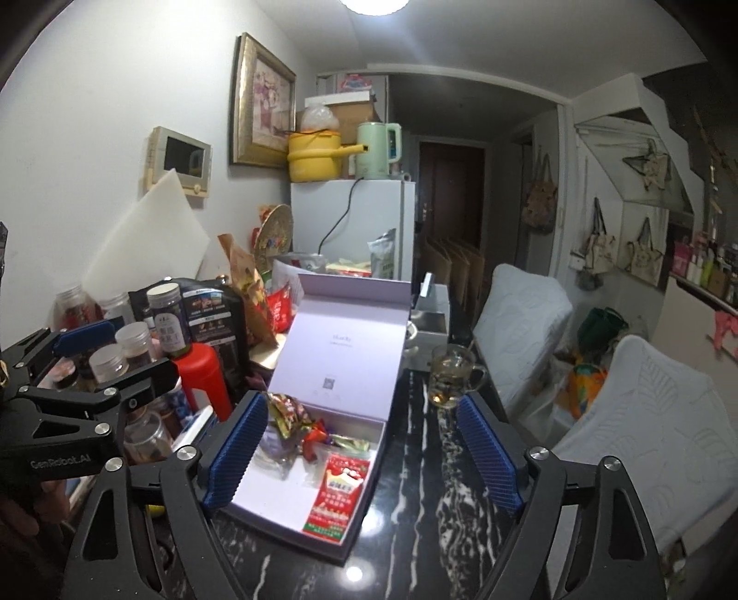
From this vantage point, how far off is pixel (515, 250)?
Approximately 2.852 meters.
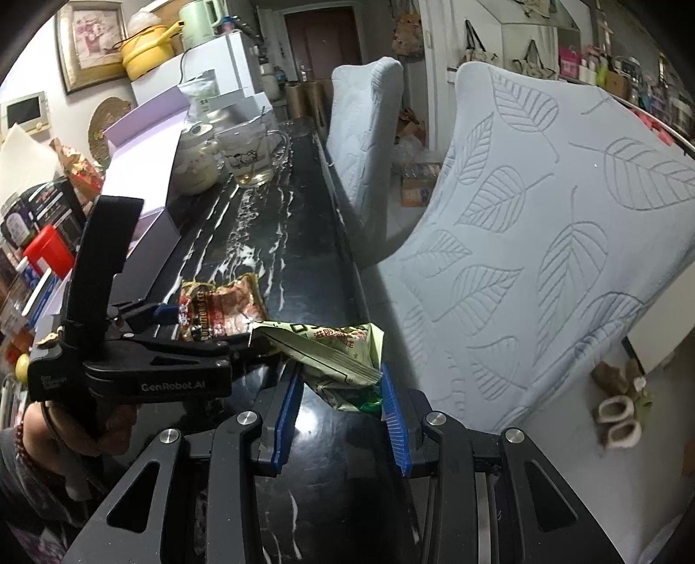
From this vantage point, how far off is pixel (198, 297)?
Approximately 0.189 meters.
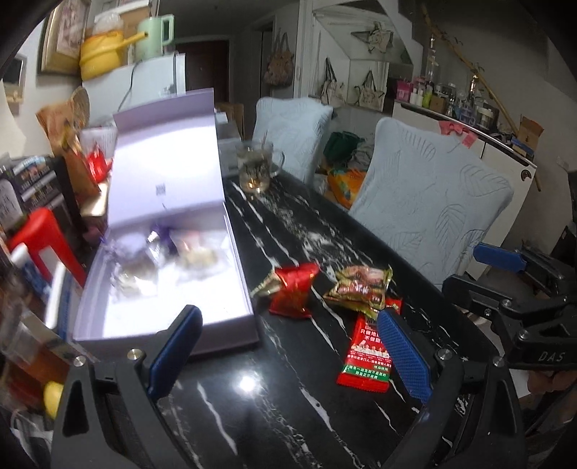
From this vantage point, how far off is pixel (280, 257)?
Approximately 0.346 meters.
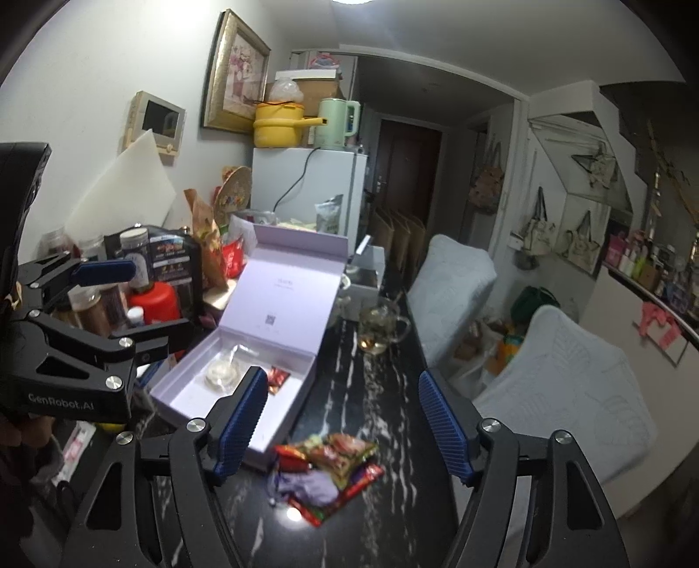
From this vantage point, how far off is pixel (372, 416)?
Approximately 0.443 meters.
